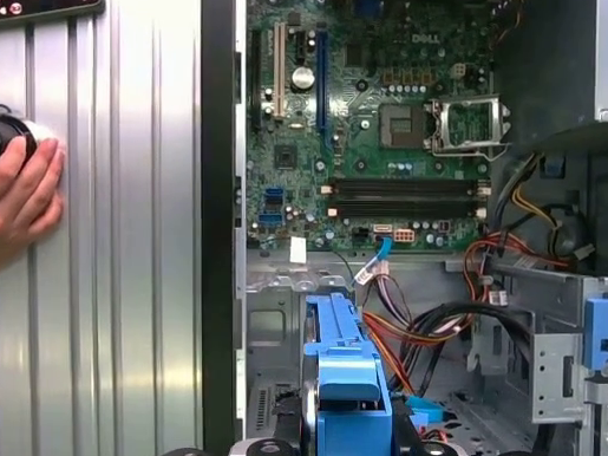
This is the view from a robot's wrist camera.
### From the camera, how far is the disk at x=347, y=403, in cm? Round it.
13 cm

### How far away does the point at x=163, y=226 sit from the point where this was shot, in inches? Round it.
18 in

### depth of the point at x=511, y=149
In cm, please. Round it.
44 cm

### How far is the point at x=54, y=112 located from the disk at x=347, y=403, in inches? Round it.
17 in

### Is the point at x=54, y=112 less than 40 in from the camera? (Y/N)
Y

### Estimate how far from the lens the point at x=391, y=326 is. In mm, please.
393 mm

